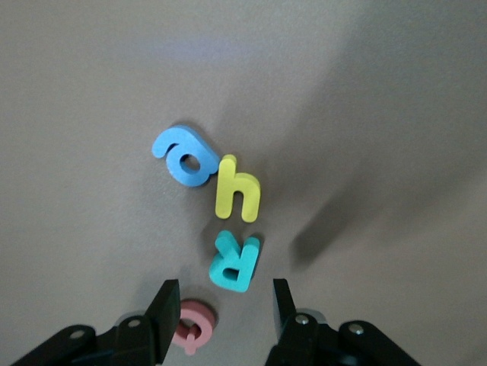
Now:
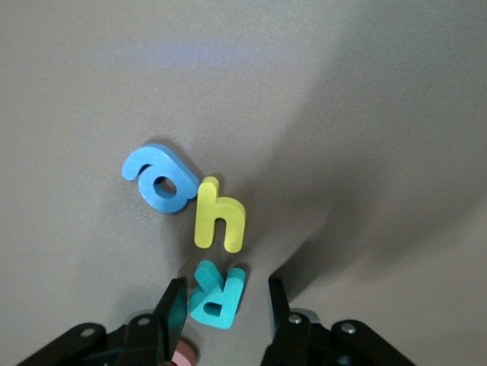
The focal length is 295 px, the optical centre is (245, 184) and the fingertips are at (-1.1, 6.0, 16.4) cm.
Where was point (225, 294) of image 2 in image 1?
[242, 260]
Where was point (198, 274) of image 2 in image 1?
[218, 243]
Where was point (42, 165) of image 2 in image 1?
[80, 147]
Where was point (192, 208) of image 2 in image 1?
[213, 182]
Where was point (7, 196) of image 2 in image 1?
[50, 174]
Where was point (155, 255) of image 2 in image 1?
[179, 227]
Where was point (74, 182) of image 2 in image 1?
[109, 161]
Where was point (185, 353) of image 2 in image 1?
[206, 315]
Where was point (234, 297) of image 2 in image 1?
[250, 264]
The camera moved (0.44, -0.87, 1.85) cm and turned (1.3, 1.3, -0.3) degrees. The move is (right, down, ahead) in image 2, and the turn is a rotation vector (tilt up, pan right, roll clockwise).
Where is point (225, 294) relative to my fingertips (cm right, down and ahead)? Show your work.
In image 1: (242, 260)
Lens distortion: small
With the camera's turn undone = (242, 260) rotated by (-1.3, -1.3, 0.3) degrees = (235, 267)
Disparity in y = 267 - 294 = -27 px
Pixels from centre = 267 - 184 = 83 px
Depth = (focal length * move down - pixels from centre * move ahead) / disparity = (295 * (-0.87) - 83 * 1.85) / (-27) = (-256.65 - 153.55) / (-27) = -410.2 / (-27) = 15.2 cm
Right of the camera = (x - centre x) * depth / focal length = (225 - 245) * 15.2 / 295 = -1.0 cm
Down from the camera = (y - centre y) * depth / focal length = (294 - 184) * 15.2 / 295 = 5.7 cm
From the fingertips = (right, down, depth) - fingertips = (-1.0, 5.7, 15.2) - (-1.1, 6.0, 16.4) = (0.1, -0.3, -1.2) cm
Between the fingers? yes
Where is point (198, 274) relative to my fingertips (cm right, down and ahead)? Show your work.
In image 1: (218, 243)
Lens distortion: small
With the camera's turn undone = (218, 243) rotated by (-1.3, -1.3, 0.3) degrees = (211, 250)
Disparity in y = 250 - 274 = -24 px
Pixels from centre = 250 - 184 = 66 px
Depth = (focal length * move down - pixels from centre * move ahead) / disparity = (295 * (-0.87) - 66 * 1.85) / (-24) = (-256.65 - 122.1) / (-24) = -378.75 / (-24) = 15.8 cm
Right of the camera = (x - centre x) * depth / focal length = (198 - 245) * 15.8 / 295 = -2.5 cm
Down from the camera = (y - centre y) * depth / focal length = (274 - 184) * 15.8 / 295 = 4.8 cm
From the fingertips = (right, down, depth) - fingertips = (-2.5, 4.8, 15.8) - (-1.1, 6.0, 16.4) = (-1.4, -1.2, -0.6) cm
Between the fingers? maybe
